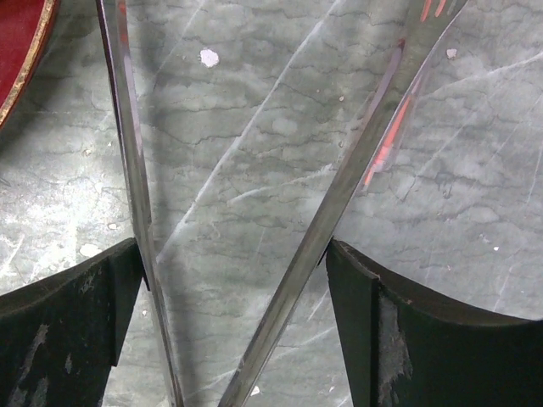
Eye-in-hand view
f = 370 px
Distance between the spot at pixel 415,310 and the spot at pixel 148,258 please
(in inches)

approximately 4.6 in

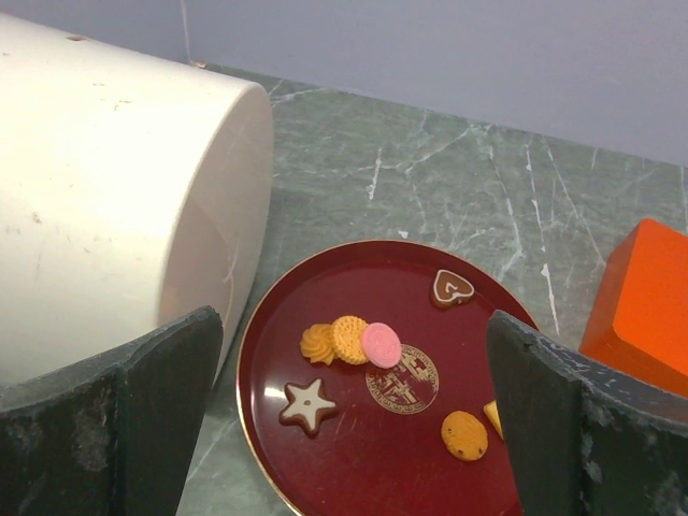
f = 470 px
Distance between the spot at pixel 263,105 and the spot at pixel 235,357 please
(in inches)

approximately 9.0 in

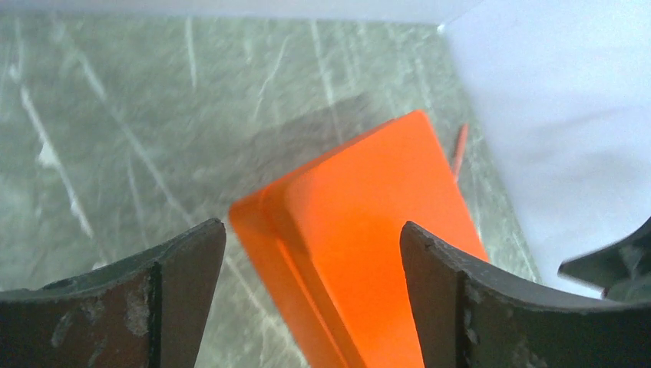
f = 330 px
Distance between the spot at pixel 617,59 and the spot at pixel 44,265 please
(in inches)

approximately 28.2 in

